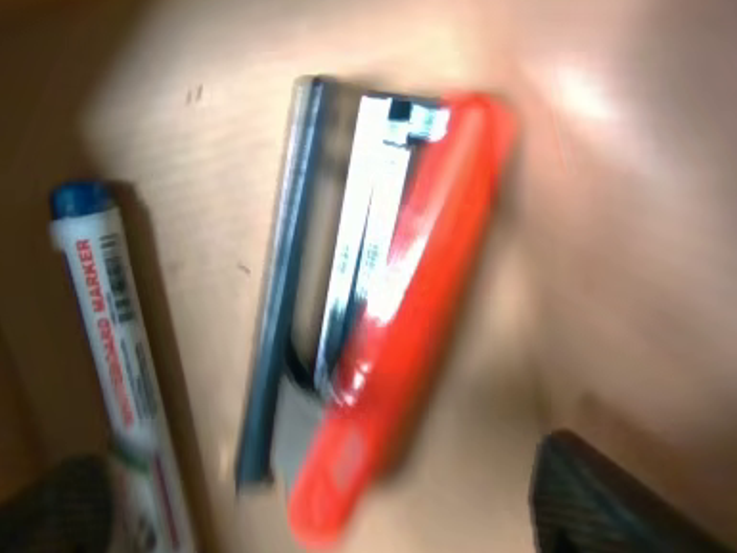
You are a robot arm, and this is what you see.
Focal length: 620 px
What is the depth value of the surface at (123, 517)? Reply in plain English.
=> Along the camera's viewing axis, the surface at (123, 517) is 153 millimeters out.
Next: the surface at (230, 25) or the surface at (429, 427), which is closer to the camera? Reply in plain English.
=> Checking the surface at (230, 25) against the surface at (429, 427), the one with less depth is the surface at (230, 25).
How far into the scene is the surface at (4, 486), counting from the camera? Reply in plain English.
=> The scene depth at the surface at (4, 486) is 144 millimeters.
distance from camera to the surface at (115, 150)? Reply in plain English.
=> The range from the camera to the surface at (115, 150) is 141 millimeters.
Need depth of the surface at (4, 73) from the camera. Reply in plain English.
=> By my estimate, the surface at (4, 73) is 135 millimeters from the camera.
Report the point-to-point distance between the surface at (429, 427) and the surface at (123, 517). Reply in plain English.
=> distance from the surface at (429, 427) to the surface at (123, 517) is roughly 82 millimeters
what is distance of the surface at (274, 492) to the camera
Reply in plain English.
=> From where the picture was taken, the surface at (274, 492) is about 163 millimeters away.
